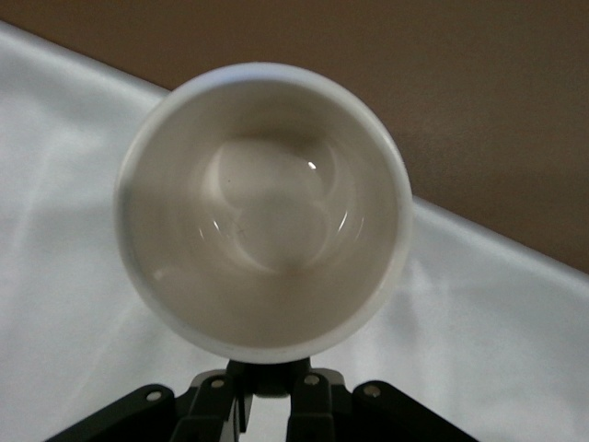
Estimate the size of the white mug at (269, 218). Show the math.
Physical size ≈ 10.6 cm
Edges: (158, 106), (369, 318)
Apparent size = sqrt((369 - 158)^2 + (318 - 106)^2) = 299 px
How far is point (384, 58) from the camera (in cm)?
22.0
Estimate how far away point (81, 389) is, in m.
0.231
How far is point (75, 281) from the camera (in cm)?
22.5
